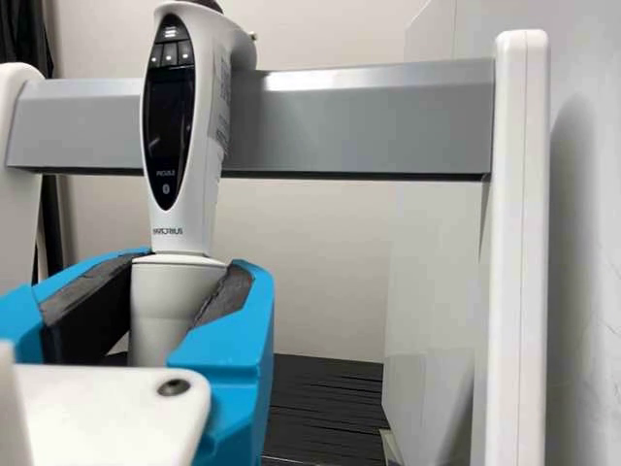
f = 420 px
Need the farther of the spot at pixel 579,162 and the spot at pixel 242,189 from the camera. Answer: spot at pixel 242,189
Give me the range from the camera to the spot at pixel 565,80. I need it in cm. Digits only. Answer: 19.7
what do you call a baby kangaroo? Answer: A joey
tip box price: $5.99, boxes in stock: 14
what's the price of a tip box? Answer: The tip box costs $5.99.
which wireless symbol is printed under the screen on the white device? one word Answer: Bluetooth
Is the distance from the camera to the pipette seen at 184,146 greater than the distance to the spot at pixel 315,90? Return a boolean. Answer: False
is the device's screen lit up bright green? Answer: No, the screen is dark.
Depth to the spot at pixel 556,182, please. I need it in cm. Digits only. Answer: 20.3
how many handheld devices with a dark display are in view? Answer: There is one.
